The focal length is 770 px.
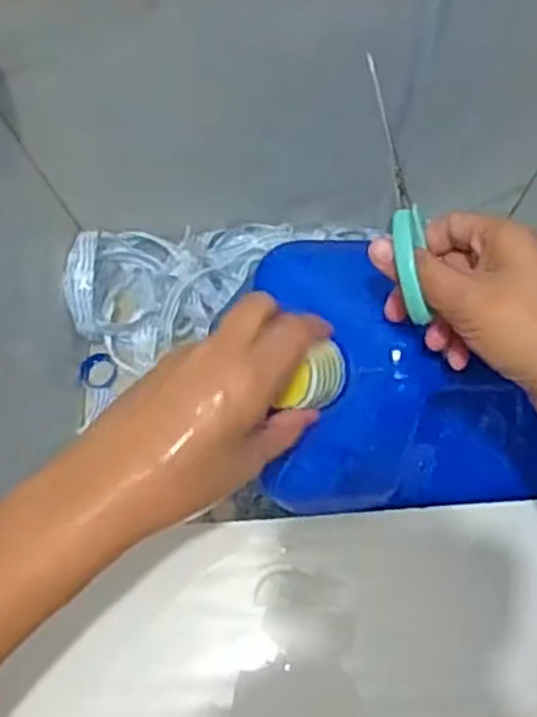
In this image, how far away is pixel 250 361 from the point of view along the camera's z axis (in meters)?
0.34

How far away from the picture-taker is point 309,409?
1.247ft

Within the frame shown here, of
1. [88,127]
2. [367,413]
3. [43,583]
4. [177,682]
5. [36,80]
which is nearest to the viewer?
[43,583]

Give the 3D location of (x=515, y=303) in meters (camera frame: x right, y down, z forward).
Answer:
(0.102, -0.023, 0.314)

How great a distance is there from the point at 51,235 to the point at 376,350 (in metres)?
0.57

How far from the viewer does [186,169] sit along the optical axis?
0.86 meters

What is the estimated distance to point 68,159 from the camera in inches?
32.19

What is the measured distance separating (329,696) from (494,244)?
0.26 meters

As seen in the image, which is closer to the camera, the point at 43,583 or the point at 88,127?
the point at 43,583

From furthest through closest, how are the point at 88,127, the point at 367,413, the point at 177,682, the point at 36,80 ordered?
the point at 88,127
the point at 36,80
the point at 177,682
the point at 367,413

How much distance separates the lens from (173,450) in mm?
327

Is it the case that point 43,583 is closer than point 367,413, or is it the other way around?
point 43,583

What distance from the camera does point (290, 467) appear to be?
42.2 cm

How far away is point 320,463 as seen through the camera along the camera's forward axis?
0.41 meters

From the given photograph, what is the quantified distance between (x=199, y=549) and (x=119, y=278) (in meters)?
0.55

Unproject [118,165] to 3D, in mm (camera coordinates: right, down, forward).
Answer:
(-164, -211, 841)

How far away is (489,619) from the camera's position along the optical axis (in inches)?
17.36

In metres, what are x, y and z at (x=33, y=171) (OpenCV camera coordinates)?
(-0.246, -0.197, 0.811)

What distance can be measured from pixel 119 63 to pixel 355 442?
477 millimetres

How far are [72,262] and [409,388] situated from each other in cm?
56.2

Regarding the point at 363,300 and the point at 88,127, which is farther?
the point at 88,127

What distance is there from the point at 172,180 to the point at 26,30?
0.842 feet

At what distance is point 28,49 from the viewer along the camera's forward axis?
2.181 ft
